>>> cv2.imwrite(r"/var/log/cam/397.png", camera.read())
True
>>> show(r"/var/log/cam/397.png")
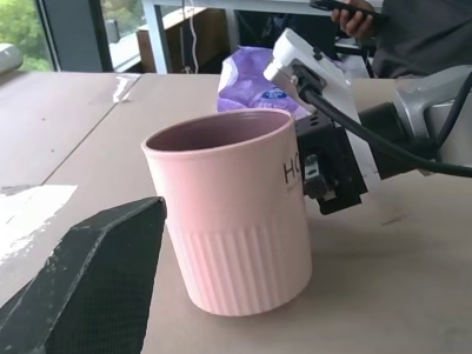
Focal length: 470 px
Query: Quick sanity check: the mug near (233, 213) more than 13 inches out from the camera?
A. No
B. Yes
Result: A. No
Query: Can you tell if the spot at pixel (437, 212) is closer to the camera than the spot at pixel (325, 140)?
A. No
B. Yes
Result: A. No
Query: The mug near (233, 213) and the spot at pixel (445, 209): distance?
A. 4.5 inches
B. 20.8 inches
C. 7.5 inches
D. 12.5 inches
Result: C. 7.5 inches
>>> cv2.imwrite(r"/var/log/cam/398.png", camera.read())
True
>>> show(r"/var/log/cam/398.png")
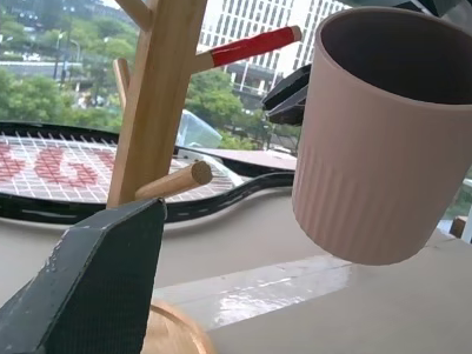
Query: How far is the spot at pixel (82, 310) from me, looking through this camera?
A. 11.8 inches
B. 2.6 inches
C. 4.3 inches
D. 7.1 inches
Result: B. 2.6 inches
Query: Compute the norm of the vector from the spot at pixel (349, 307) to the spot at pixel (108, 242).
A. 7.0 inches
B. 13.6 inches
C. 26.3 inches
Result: B. 13.6 inches
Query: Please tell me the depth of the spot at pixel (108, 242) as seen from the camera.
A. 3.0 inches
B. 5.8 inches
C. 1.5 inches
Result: A. 3.0 inches
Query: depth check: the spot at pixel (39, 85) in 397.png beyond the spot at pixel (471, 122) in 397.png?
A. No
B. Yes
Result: B. Yes
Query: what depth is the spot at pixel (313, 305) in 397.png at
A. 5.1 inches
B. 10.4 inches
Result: B. 10.4 inches
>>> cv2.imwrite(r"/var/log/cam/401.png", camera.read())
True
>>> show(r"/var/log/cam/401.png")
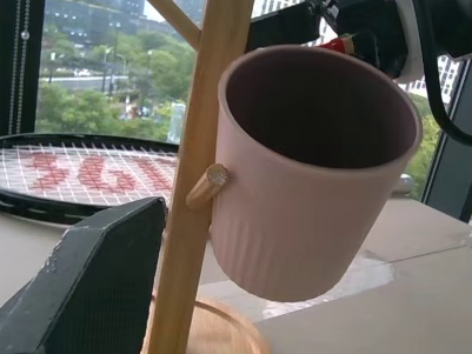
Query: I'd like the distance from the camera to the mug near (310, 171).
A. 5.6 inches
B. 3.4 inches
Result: A. 5.6 inches
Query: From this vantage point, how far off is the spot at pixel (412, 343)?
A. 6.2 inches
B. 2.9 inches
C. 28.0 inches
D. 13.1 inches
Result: D. 13.1 inches
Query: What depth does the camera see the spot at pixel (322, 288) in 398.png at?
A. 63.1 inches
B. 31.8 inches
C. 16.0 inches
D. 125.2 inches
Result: C. 16.0 inches
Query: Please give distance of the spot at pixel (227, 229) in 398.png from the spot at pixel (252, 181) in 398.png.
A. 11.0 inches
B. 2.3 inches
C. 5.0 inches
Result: C. 5.0 inches
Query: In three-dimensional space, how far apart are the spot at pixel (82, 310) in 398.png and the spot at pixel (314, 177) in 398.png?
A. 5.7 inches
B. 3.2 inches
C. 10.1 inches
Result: A. 5.7 inches
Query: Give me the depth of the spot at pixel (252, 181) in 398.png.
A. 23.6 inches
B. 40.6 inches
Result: A. 23.6 inches
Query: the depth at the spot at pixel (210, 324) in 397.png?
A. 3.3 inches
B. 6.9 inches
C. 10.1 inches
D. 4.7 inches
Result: C. 10.1 inches
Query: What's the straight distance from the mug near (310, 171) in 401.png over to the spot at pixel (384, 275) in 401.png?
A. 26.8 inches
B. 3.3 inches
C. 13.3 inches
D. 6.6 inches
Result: C. 13.3 inches
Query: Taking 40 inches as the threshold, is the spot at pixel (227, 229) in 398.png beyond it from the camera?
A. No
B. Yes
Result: A. No
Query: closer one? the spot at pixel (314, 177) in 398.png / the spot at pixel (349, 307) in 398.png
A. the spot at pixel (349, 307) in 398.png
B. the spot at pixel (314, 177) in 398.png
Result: B. the spot at pixel (314, 177) in 398.png
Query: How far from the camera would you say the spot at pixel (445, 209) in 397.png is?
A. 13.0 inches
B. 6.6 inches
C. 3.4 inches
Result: A. 13.0 inches
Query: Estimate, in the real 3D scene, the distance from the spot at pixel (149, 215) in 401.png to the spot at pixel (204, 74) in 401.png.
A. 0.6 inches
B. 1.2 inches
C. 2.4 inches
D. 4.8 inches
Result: D. 4.8 inches
